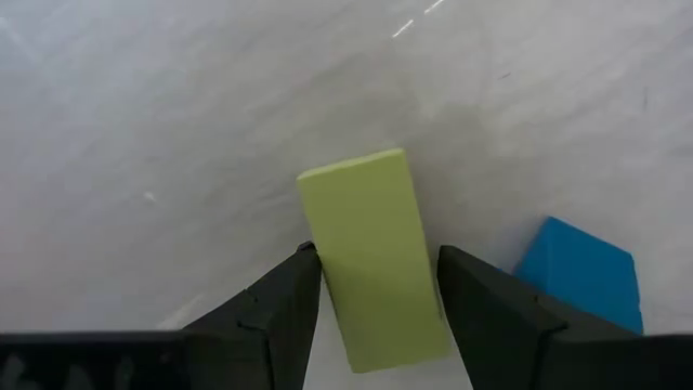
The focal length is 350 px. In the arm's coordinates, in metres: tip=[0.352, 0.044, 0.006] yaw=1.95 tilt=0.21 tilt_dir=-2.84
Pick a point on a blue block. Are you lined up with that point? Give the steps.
Blue block: at (574, 265)
Going straight down, the gripper lands at: (382, 259)
Offset right in the image: about 0.051 m
Offset up in the image: about 0.002 m
Image right, in the arm's axes = (cos(yaw), sin(yaw)) = (cos(1.95), sin(1.95)) = (-0.370, 0.929)
Image up, in the arm's axes = (-sin(yaw), cos(yaw)) = (-0.929, -0.370)
Move = offset right * image right + offset up * image up = 0.051 * (-0.370, 0.929) + 0.002 * (-0.929, -0.370) = (-0.021, 0.047) m
Goal = tip + move = (0.352, 0.044) + (-0.021, 0.047) = (0.331, 0.091) m
Length of the move = sqrt((-0.021)^2 + 0.047^2) = 0.051 m
Lined up (within 0.02 m)? 0.051 >= 0.02, so no
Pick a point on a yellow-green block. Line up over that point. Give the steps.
Yellow-green block: at (357, 191)
Going straight down, the gripper lands at: (382, 259)
Offset right in the image: about -0.008 m
Offset up in the image: about 0.023 m
Image right, in the arm's axes = (cos(yaw), sin(yaw)) = (cos(1.95), sin(1.95)) = (-0.370, 0.929)
Image up, in the arm's axes = (-sin(yaw), cos(yaw)) = (-0.929, -0.370)
Move = offset right * image right + offset up * image up = -0.008 * (-0.370, 0.929) + 0.023 * (-0.929, -0.370) = (-0.018, -0.016) m
Goal = tip + move = (0.352, 0.044) + (-0.018, -0.016) = (0.334, 0.028) m
Length of the move = sqrt((-0.018)^2 + (-0.016)^2) = 0.024 m
Lined up already (within 0.02 m)? 0.024 >= 0.02, so no
